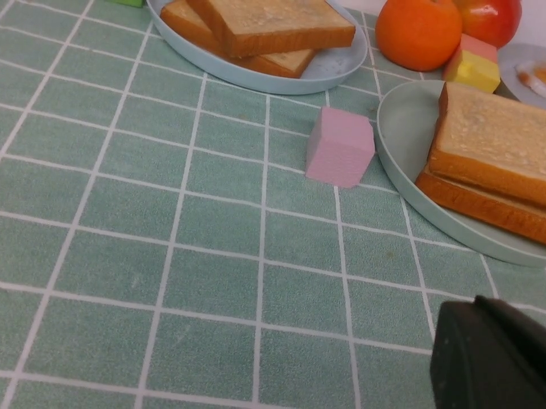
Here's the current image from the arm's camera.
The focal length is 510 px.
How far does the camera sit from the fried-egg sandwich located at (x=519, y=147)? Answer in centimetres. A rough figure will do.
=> 33 centimetres
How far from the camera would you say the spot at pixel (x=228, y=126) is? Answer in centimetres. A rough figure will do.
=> 35 centimetres
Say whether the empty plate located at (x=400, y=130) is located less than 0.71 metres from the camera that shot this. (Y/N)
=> Y
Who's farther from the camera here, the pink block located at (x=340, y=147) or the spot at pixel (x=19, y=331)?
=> The pink block located at (x=340, y=147)
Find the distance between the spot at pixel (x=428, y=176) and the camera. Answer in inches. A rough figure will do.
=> 13 inches
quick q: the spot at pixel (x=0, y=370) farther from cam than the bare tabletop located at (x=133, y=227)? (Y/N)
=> N
